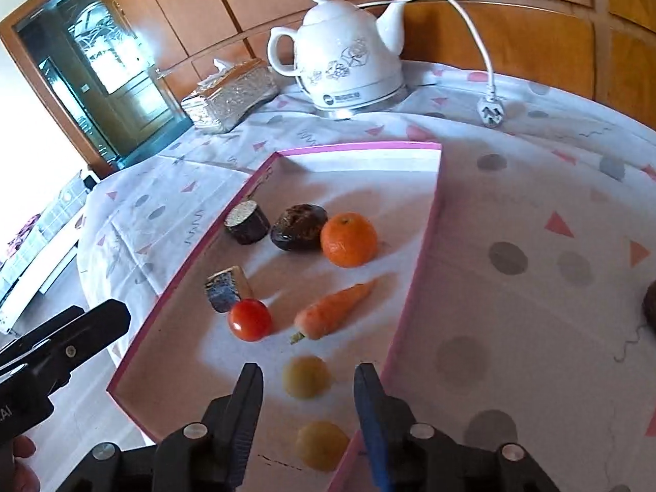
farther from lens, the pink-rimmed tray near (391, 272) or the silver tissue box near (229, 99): silver tissue box
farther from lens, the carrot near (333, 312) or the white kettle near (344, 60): white kettle
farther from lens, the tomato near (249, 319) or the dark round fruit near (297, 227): dark round fruit
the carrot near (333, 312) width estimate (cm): 2.0
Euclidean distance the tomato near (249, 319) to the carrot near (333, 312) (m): 0.055
